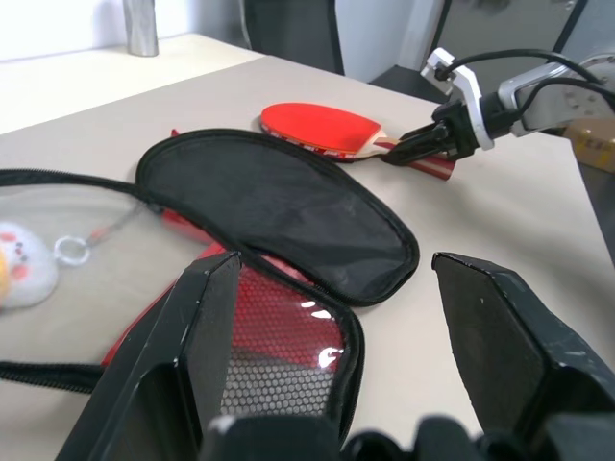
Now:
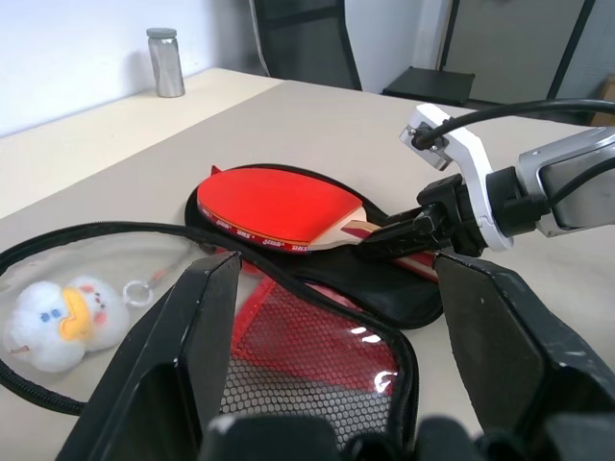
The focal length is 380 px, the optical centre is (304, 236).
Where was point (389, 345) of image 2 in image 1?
[338, 322]
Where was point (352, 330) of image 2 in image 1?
[300, 304]
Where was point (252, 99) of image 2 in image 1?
[229, 69]
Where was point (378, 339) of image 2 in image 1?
[327, 315]
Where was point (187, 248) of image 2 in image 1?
[133, 207]
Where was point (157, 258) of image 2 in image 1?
[99, 215]
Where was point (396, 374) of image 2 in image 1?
[342, 351]
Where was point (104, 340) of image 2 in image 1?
[22, 296]
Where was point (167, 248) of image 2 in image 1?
[110, 205]
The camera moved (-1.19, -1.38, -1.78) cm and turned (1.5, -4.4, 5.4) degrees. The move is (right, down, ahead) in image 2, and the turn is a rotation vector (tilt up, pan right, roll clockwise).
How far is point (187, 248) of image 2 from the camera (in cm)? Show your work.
In image 1: (133, 207)
Lens distortion: small
With the camera's turn undone = (133, 207) rotated by (-1.5, 4.4, -5.4) degrees = (166, 232)
Parallax in x = 166 - 187 = -21 px
Pixels from centre = 166 - 304 = -138 px
Depth = (focal length * move right - pixels from centre * move ahead) / parallax = (380 * (-1.19) - (-138) * (-1.78)) / (-21) = (-452.2 - 245.64) / (-21) = -697.84 / (-21) = 33.2 cm
